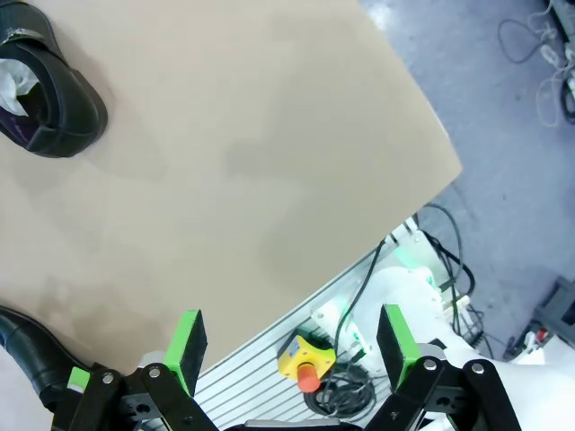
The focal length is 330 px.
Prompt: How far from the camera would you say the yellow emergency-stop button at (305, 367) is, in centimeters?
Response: 52

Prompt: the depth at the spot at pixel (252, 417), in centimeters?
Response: 66

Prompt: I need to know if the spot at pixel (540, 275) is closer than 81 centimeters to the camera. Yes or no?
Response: no

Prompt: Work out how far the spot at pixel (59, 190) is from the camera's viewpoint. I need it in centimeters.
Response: 31

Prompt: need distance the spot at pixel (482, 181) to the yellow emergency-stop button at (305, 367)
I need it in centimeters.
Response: 130

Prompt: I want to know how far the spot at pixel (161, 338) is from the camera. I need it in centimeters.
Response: 39

